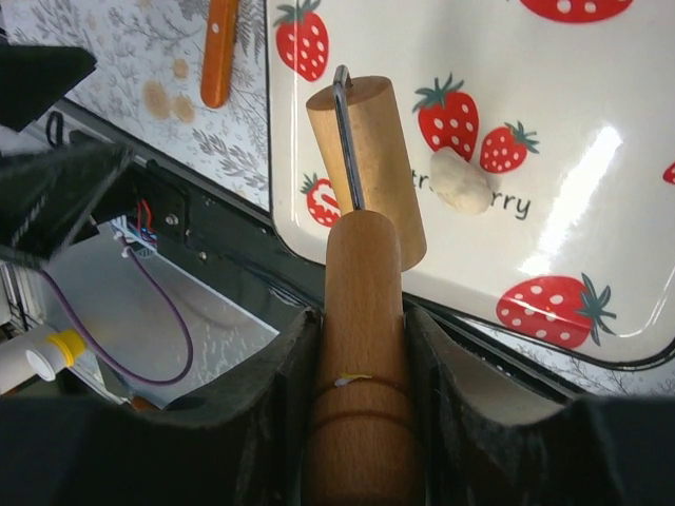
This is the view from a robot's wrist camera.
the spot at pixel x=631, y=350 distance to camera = 12.6 inches
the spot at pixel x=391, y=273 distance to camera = 6.0 inches
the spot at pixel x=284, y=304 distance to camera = 20.2 inches
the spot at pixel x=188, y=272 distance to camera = 23.0 inches
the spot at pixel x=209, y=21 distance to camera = 15.6 inches
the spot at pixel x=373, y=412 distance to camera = 4.4 inches
